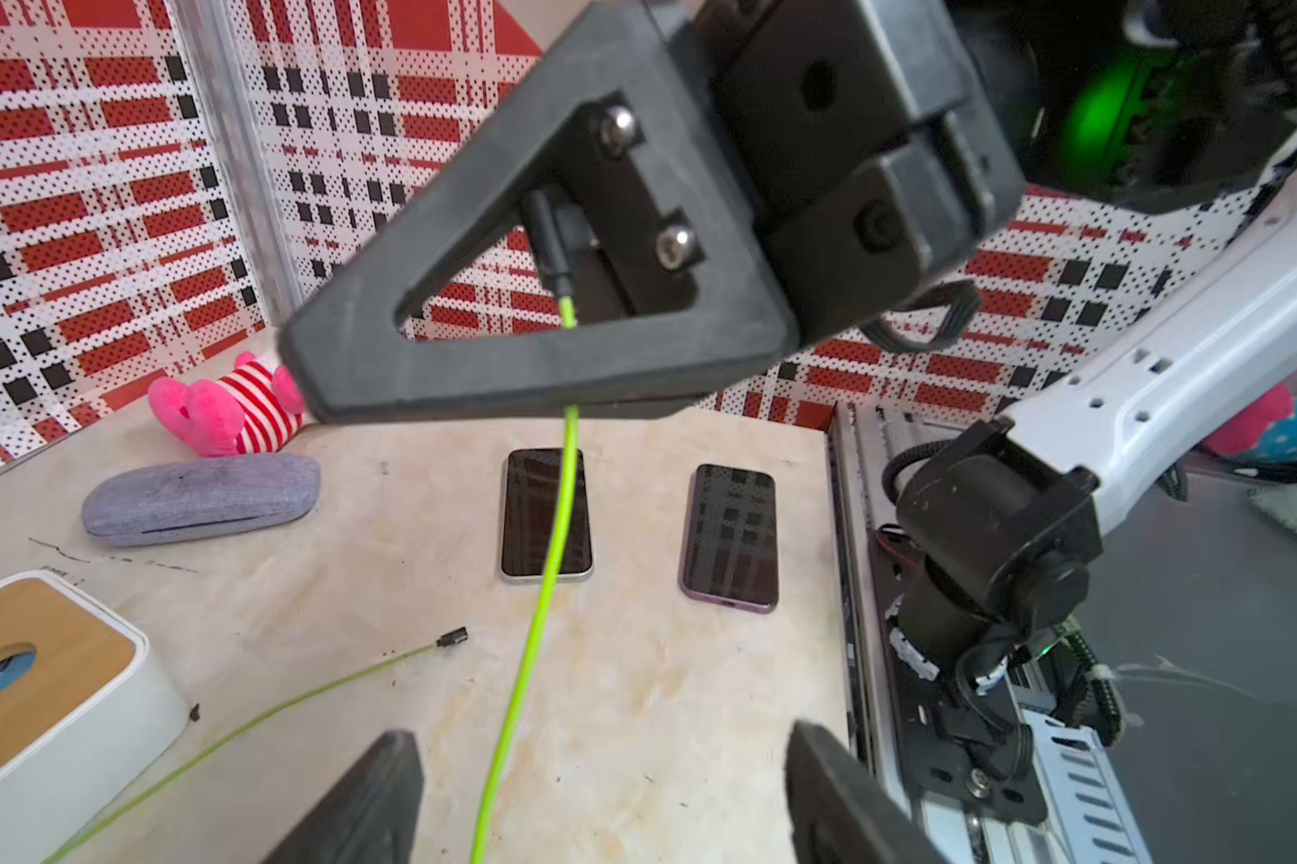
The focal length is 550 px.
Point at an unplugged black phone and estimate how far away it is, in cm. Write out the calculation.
Position in the image: (730, 546)
Endpoints: (687, 532), (776, 543)
Span in pixels = sqrt((776 - 687)^2 + (543 - 532)^2) = 90 px
True span: about 7.1 cm
Depth = focal length * true span / span in pixels = 550 * 7.1 / 90 = 43.4 cm
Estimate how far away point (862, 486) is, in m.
0.52
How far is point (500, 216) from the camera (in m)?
0.09
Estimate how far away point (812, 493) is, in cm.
50.8
